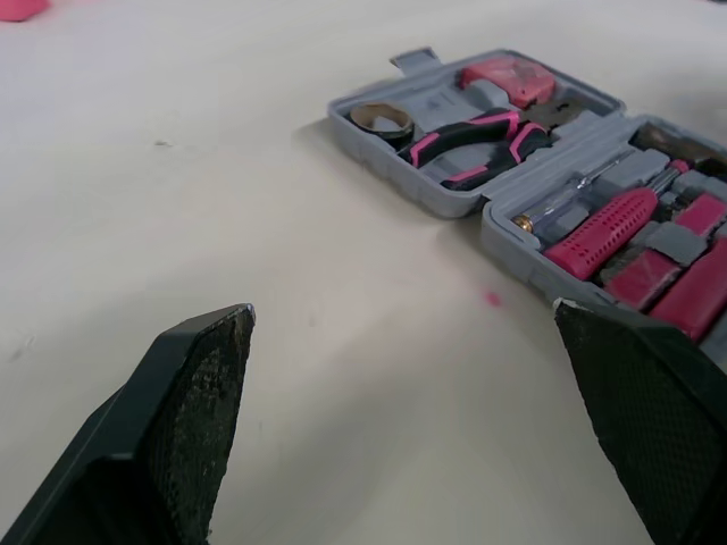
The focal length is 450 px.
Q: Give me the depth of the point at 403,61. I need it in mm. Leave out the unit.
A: 322
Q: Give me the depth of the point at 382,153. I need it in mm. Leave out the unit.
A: 251
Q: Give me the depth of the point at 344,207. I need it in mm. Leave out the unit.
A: 236
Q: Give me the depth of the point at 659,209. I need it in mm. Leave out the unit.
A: 254
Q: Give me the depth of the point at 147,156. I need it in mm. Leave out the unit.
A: 255
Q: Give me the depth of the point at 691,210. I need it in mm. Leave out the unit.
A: 244
